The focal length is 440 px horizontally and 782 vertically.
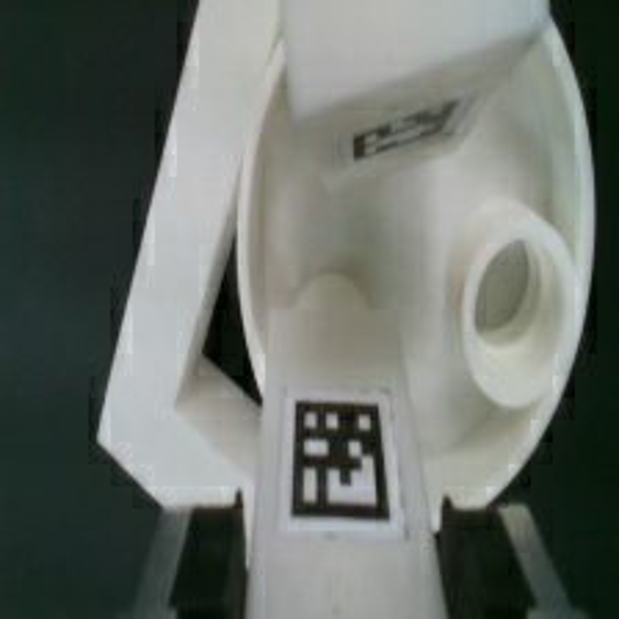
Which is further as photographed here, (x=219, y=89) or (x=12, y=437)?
(x=12, y=437)

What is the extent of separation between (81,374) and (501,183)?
15.8 centimetres

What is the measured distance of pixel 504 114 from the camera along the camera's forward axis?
139 mm

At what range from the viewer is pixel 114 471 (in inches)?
6.91

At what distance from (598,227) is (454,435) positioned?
63mm

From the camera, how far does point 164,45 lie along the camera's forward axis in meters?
0.148

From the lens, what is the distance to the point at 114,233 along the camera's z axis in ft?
0.524

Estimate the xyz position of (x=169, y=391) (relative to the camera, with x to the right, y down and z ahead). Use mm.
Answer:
(-45, 15, 137)

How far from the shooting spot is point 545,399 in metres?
0.132

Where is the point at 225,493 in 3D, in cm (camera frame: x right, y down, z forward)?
(-2.9, 3.4, 14.1)

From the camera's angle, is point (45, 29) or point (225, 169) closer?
point (225, 169)

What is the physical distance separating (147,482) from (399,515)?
94mm

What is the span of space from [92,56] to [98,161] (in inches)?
0.79

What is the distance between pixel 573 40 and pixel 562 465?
0.283 ft

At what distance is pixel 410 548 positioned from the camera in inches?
2.84

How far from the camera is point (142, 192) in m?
0.157

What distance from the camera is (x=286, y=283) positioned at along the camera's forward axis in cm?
15.1

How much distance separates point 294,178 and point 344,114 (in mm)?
80

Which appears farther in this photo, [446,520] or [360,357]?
[360,357]

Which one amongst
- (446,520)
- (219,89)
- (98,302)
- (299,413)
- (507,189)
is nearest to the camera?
(446,520)

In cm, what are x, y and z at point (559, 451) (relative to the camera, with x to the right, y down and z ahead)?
(9.2, 3.1, 16.4)

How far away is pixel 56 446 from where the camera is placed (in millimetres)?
175

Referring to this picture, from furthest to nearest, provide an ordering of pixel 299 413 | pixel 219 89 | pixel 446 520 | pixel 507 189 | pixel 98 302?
pixel 98 302
pixel 507 189
pixel 219 89
pixel 299 413
pixel 446 520
